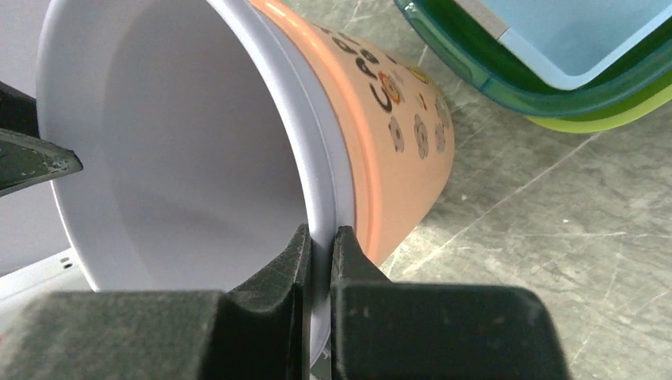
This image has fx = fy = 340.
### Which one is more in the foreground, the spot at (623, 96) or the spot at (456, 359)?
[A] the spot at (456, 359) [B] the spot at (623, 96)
A

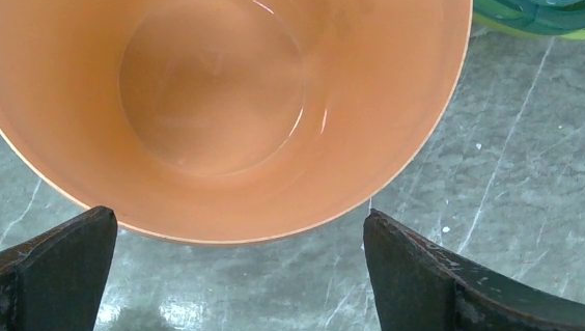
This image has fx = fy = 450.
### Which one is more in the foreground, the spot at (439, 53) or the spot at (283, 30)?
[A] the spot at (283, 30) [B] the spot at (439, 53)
B

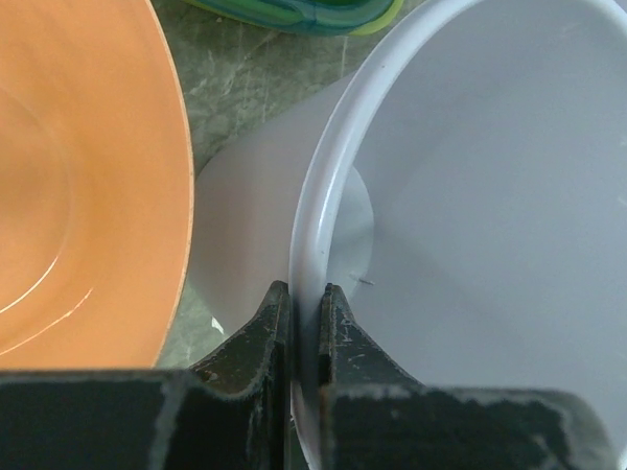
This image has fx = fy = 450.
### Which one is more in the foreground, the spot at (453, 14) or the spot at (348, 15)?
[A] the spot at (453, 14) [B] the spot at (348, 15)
A

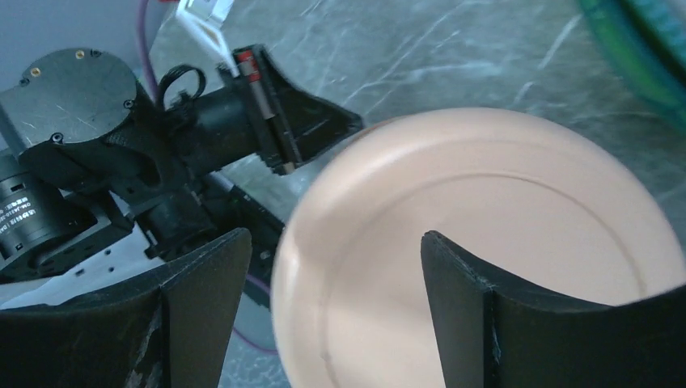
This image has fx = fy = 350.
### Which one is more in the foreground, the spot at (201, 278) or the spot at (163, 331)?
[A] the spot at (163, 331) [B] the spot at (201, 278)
A

